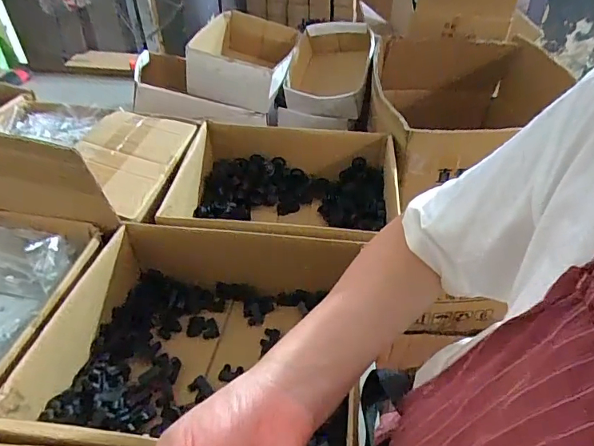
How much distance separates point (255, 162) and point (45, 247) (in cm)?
34.3

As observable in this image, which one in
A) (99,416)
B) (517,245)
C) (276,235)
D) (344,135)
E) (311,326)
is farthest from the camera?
(344,135)

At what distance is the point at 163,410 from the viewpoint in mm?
498

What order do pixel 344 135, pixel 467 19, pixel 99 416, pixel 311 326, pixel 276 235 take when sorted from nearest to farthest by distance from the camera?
1. pixel 311 326
2. pixel 99 416
3. pixel 276 235
4. pixel 344 135
5. pixel 467 19

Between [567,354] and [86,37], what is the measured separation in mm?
2014

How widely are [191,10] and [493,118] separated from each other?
6.908 feet

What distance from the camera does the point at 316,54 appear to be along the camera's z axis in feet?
3.289

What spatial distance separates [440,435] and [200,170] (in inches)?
21.70

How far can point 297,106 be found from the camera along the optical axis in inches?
34.54

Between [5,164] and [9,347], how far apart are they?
202 millimetres

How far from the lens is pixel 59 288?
0.489 metres

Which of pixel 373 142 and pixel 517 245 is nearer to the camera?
pixel 517 245

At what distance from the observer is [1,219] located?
1.910ft

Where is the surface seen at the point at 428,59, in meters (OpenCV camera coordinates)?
(0.313, -0.388, 1.028)

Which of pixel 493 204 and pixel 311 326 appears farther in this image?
pixel 311 326

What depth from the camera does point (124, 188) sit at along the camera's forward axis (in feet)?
1.993

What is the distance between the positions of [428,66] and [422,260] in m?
0.815

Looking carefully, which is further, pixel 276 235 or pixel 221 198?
pixel 221 198

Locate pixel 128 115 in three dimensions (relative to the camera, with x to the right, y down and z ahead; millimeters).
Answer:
(-257, -166, 721)

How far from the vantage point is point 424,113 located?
1.136m

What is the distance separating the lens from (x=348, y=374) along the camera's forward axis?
12.42 inches

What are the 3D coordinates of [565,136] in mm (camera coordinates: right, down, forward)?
(152, -49, 237)

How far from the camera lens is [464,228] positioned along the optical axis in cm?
31.7
